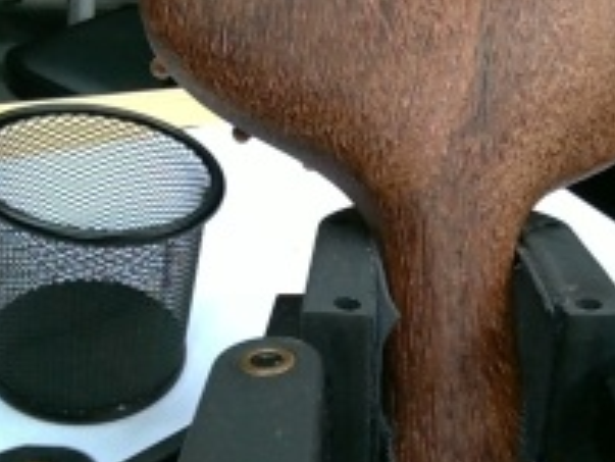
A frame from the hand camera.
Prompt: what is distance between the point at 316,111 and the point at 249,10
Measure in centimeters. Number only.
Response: 1.7

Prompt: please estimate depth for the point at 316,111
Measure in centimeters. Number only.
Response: 9.6

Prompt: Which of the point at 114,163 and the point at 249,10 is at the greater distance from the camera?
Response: point at 114,163

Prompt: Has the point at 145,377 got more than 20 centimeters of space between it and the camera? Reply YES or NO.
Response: YES

